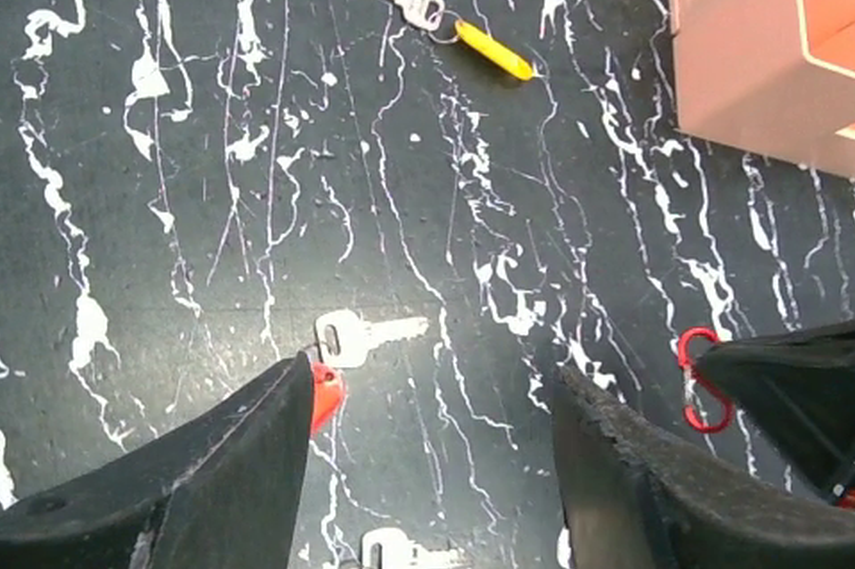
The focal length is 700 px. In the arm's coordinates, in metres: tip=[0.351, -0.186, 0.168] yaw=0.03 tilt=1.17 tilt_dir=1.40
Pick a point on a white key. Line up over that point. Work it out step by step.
White key: pixel (348, 338)
Where the gripper would land: (273, 421)
Offset right in the image ≈ 0.029 m
Offset up in the image ≈ 0.036 m
Image right, in the arm's axes = (cos(yaw), sin(yaw)) = (cos(0.03), sin(0.03)) = (1.000, 0.030)
Image up, in the arm's axes = (-sin(yaw), cos(yaw)) = (-0.030, 1.000)
Move = offset right · image right + offset up · image up = 0.029 · (1.000, 0.030) + 0.036 · (-0.030, 1.000) = (0.028, 0.037) m
Goal = tip + move = (0.351, -0.186) + (0.028, 0.037) = (0.379, -0.149) m
Distance to move = √(0.028² + 0.037²) = 0.046 m
Already lined up (within 0.02 m)? 0.046 ≥ 0.02, so no
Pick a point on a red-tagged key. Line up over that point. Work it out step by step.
Red-tagged key: pixel (329, 380)
Where the gripper would land: (273, 421)
Offset right in the image ≈ 0.022 m
Offset up in the image ≈ 0.017 m
Image right, in the arm's axes = (cos(yaw), sin(yaw)) = (cos(0.03), sin(0.03)) = (1.000, 0.030)
Image up, in the arm's axes = (-sin(yaw), cos(yaw)) = (-0.030, 1.000)
Move = offset right · image right + offset up · image up = 0.022 · (1.000, 0.030) + 0.017 · (-0.030, 1.000) = (0.021, 0.018) m
Goal = tip + move = (0.351, -0.186) + (0.021, 0.018) = (0.372, -0.168) m
Distance to move = √(0.021² + 0.018²) = 0.028 m
Already lined up (within 0.02 m)? 0.028 ≥ 0.02, so no
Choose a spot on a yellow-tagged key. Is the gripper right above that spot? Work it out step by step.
Yellow-tagged key: pixel (472, 34)
Where the gripper would land: (273, 421)
Offset right in the image ≈ 0.085 m
Offset up in the image ≈ 0.196 m
Image right, in the arm's axes = (cos(yaw), sin(yaw)) = (cos(0.03), sin(0.03)) = (1.000, 0.030)
Image up, in the arm's axes = (-sin(yaw), cos(yaw)) = (-0.030, 1.000)
Move = offset right · image right + offset up · image up = 0.085 · (1.000, 0.030) + 0.196 · (-0.030, 1.000) = (0.079, 0.199) m
Goal = tip + move = (0.351, -0.186) + (0.079, 0.199) = (0.430, 0.013) m
Distance to move = √(0.079² + 0.199²) = 0.214 m
Lined up (within 0.02 m)? 0.214 ≥ 0.02, so no
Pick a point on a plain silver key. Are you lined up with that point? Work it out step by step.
Plain silver key: pixel (423, 8)
Where the gripper would land: (273, 421)
Offset right in the image ≈ 0.061 m
Offset up in the image ≈ 0.209 m
Image right, in the arm's axes = (cos(yaw), sin(yaw)) = (cos(0.03), sin(0.03)) = (1.000, 0.030)
Image up, in the arm's axes = (-sin(yaw), cos(yaw)) = (-0.030, 1.000)
Move = offset right · image right + offset up · image up = 0.061 · (1.000, 0.030) + 0.209 · (-0.030, 1.000) = (0.055, 0.211) m
Goal = tip + move = (0.351, -0.186) + (0.055, 0.211) = (0.406, 0.025) m
Distance to move = √(0.055² + 0.211²) = 0.218 m
Lined up (within 0.02 m)? 0.218 ≥ 0.02, so no
